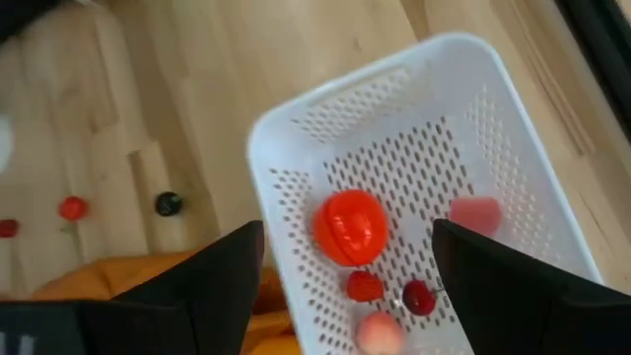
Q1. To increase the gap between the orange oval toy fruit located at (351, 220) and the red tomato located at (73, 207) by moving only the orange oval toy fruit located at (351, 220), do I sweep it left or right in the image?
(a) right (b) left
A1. a

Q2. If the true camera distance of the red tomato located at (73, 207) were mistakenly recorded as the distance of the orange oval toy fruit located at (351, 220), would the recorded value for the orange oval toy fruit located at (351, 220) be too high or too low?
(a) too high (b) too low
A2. a

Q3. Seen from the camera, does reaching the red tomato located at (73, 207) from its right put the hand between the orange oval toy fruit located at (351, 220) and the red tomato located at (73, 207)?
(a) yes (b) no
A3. a

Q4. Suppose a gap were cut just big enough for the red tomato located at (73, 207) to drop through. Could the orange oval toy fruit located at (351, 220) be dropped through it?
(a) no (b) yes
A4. a

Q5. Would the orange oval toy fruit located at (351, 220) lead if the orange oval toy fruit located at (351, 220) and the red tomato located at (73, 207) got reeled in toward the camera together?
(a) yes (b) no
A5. a

